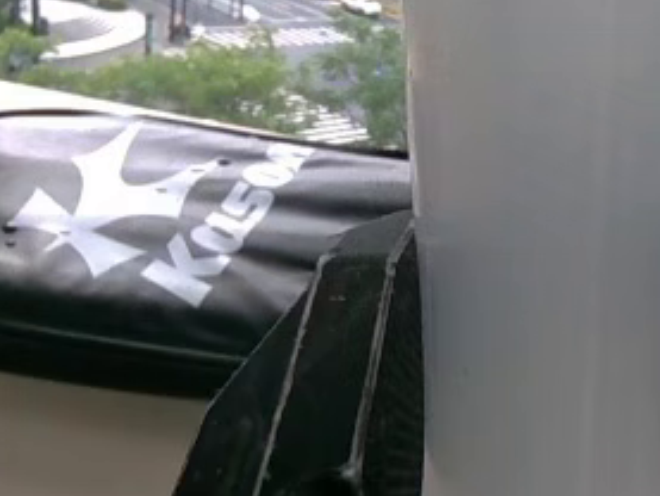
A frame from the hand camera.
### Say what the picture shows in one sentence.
A black item with white lettering and a logo lies beside a dark gripper finger and a large pale grey surface, with trees and a street crossing visible behind.

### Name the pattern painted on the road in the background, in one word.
Stripes

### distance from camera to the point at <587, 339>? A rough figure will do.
Around 8 cm

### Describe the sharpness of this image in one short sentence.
The image is somewhat soft and blurry.

